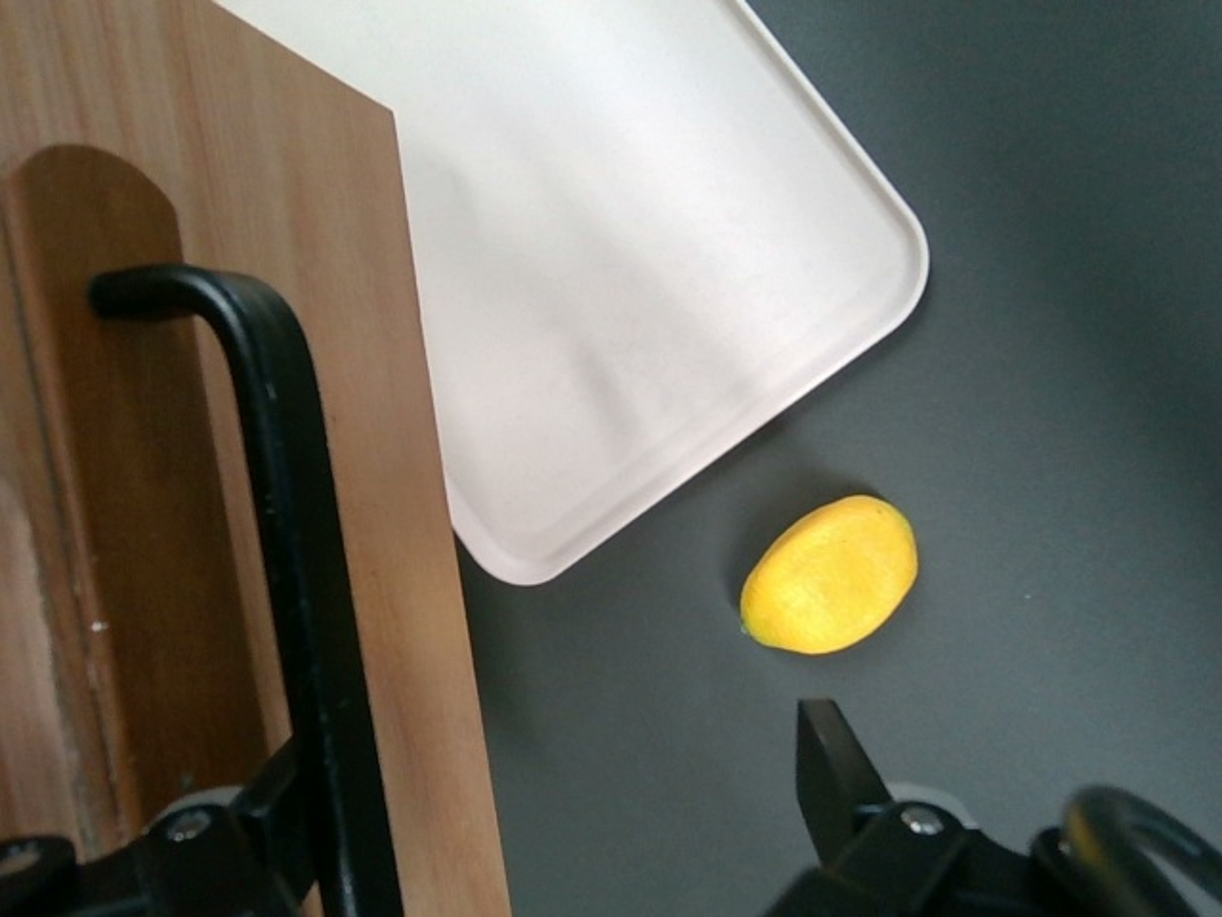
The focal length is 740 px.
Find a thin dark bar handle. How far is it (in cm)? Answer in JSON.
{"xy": [289, 497], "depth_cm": 11.1}
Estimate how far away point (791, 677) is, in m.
0.362
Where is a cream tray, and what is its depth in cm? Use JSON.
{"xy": [631, 287], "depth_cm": 35.6}
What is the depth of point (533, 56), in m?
0.355
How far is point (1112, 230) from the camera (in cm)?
29.7
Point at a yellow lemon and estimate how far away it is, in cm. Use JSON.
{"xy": [831, 575], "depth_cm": 31.1}
